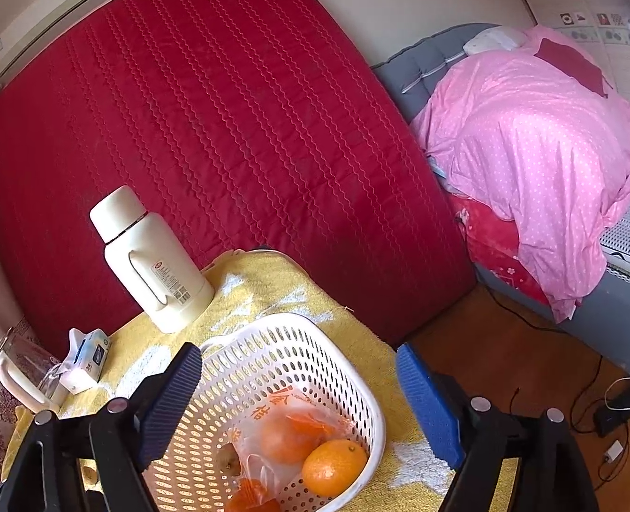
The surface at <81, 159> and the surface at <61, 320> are 63.9 cm apart.
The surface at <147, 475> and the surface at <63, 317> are 110.6 cm apart.
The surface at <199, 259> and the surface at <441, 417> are 93.1 cm apart.
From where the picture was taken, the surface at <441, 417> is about 7.3 cm away.
